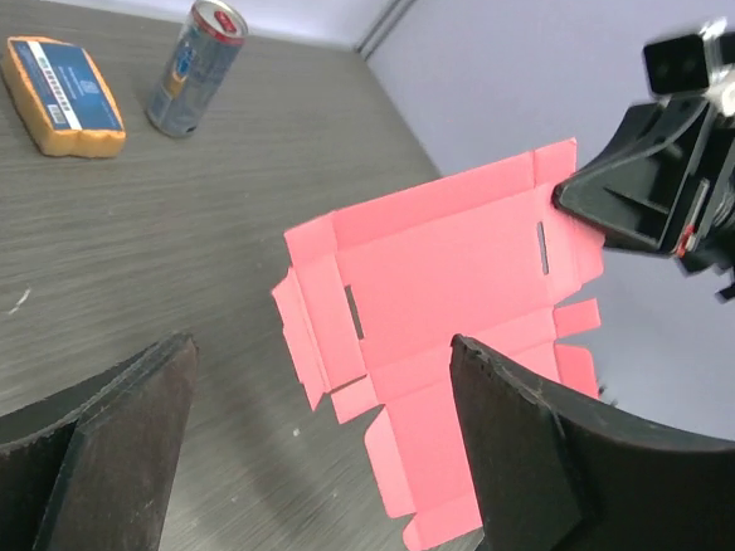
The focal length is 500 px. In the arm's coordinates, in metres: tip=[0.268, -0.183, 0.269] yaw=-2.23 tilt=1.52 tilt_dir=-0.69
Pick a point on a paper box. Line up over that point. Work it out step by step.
Paper box: at (446, 289)
Spot straight below the gripper: (108, 508)
Offset right in the picture: about 0.116 m
Offset up in the picture: about 0.096 m
Picture right, in the arm's axes = (cos(yaw), sin(yaw)) = (cos(-2.23), sin(-2.23)) = (-0.612, -0.790)
Picture up, in the arm's axes = (-sin(yaw), cos(yaw)) = (0.790, -0.612)
Move = offset right * picture right + offset up * picture up = 0.116 * (-0.612, -0.790) + 0.096 * (0.790, -0.612) = (0.005, -0.150) m
Target = tip + move = (0.268, -0.183) + (0.005, -0.150) = (0.273, -0.333) m
Distance to move = sqrt(0.005^2 + (-0.150)^2) = 0.150 m
Lined up before the move (within 0.02 m)? 0.150 >= 0.02, so no
